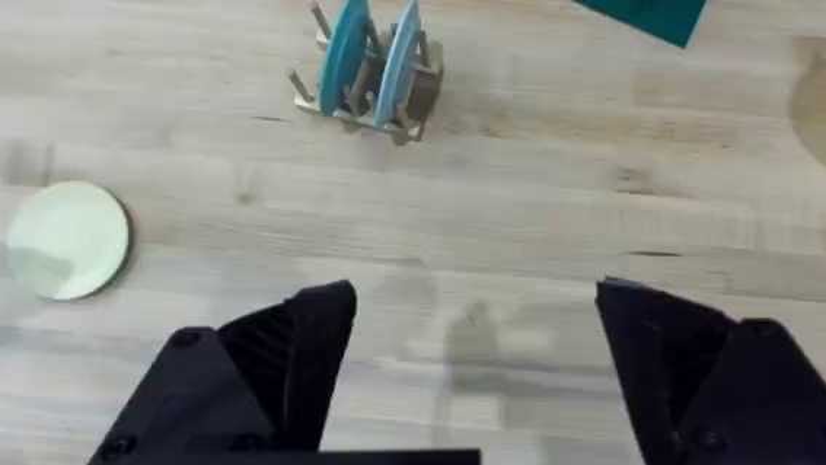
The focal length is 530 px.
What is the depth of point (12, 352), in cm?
50.6
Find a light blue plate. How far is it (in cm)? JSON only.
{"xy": [394, 66], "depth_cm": 42.3}
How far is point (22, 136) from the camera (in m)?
0.54
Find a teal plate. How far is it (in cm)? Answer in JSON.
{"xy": [345, 54], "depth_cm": 44.5}
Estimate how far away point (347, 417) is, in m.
0.50
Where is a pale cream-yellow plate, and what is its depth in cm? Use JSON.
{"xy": [66, 239], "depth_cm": 51.9}
